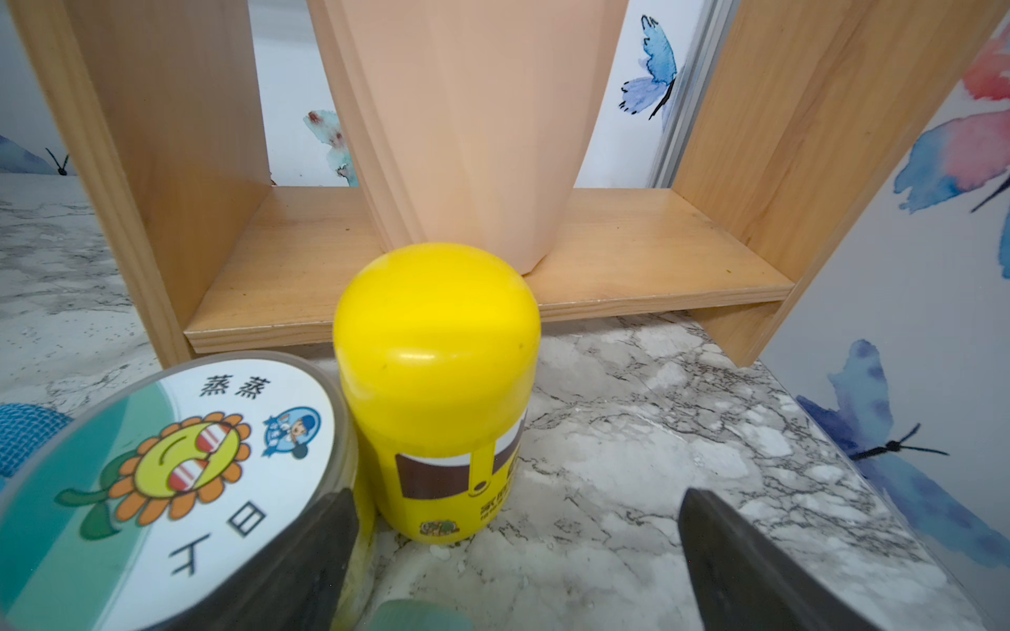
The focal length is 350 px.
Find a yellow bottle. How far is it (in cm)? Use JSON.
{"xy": [437, 382], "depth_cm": 10.5}
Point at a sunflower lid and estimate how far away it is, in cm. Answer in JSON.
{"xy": [163, 465], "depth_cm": 10.0}
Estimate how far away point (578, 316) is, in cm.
20.2
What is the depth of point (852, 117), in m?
0.195
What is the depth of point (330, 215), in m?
0.240
